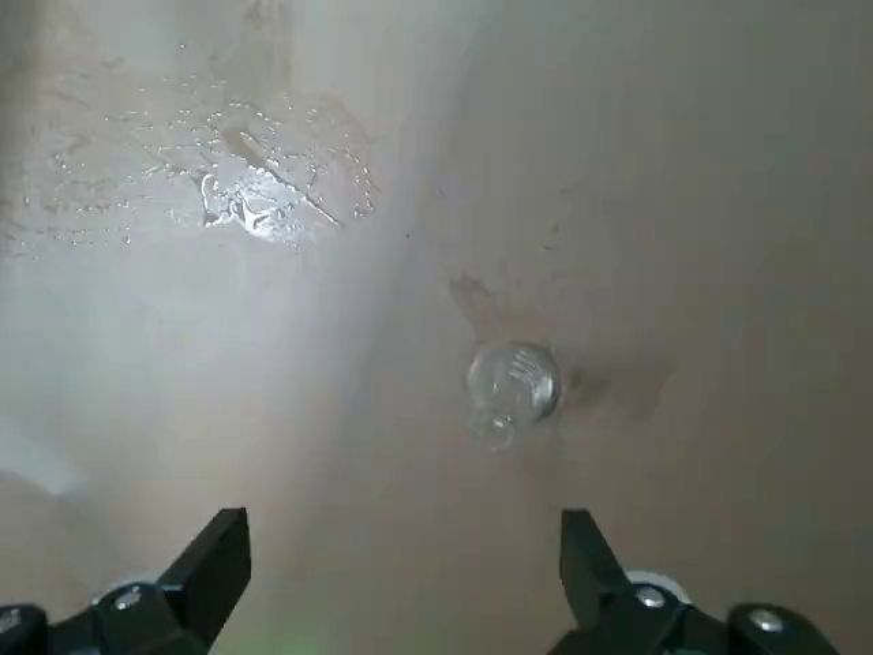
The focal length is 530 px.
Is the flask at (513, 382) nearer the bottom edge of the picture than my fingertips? no
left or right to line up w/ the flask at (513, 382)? right
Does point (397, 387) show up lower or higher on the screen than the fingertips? higher
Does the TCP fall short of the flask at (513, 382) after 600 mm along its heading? no
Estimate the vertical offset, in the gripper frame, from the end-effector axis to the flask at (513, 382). 46 mm down
